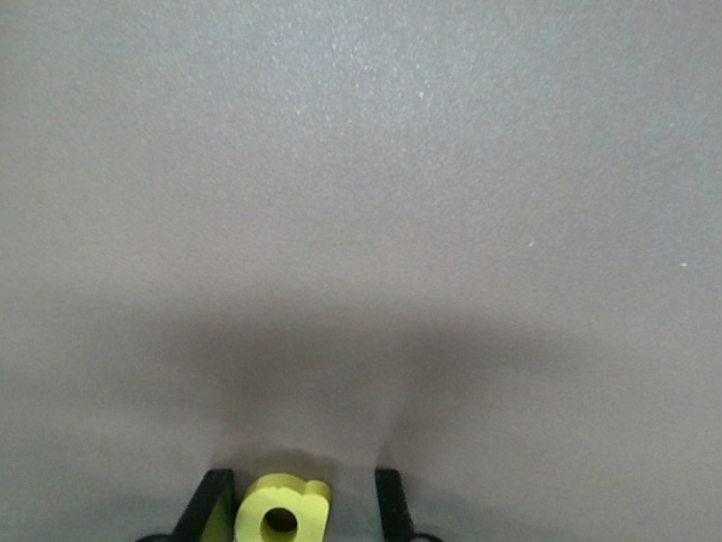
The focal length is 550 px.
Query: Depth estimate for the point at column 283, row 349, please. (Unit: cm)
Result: 14.8 cm
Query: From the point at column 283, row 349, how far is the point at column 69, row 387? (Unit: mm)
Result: 62 mm
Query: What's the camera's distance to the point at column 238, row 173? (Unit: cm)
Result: 14.2 cm
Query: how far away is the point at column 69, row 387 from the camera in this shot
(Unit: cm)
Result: 14.7 cm
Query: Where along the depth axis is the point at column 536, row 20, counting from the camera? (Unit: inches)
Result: 5.5 in
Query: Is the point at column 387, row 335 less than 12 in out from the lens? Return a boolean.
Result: true
